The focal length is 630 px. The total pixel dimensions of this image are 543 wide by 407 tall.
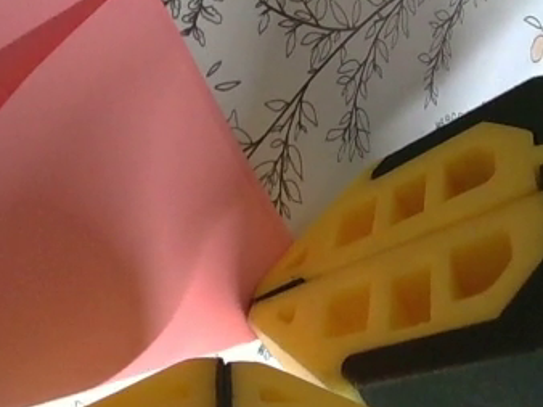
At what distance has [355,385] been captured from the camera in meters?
0.094

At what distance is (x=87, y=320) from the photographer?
0.336 ft

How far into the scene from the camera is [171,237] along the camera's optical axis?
110 mm

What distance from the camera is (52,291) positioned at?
96 mm

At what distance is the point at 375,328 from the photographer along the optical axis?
0.098 metres

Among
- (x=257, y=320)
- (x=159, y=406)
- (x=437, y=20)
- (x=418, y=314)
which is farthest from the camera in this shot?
(x=437, y=20)

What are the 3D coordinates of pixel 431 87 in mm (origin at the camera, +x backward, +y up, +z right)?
(-156, 29, 39)

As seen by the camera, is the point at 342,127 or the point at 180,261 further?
the point at 342,127

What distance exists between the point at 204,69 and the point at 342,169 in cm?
4.6

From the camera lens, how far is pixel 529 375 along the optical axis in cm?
8.0

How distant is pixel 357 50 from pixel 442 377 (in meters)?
0.074

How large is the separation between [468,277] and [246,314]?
48mm

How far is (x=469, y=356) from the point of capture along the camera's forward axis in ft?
0.271

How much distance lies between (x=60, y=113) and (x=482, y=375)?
68 mm

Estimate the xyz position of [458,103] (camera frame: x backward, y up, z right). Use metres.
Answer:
(-0.167, 0.026, 0.048)

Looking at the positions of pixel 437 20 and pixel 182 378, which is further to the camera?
pixel 437 20

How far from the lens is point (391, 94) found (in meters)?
0.146

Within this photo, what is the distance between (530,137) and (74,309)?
0.077 meters

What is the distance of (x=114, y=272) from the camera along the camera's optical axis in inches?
4.06

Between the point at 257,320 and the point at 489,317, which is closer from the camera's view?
the point at 489,317

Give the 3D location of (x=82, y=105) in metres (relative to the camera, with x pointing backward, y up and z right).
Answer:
(-0.092, 0.015, -0.029)

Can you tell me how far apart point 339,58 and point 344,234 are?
37mm

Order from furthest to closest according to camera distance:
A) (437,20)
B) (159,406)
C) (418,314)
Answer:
(437,20) > (418,314) > (159,406)
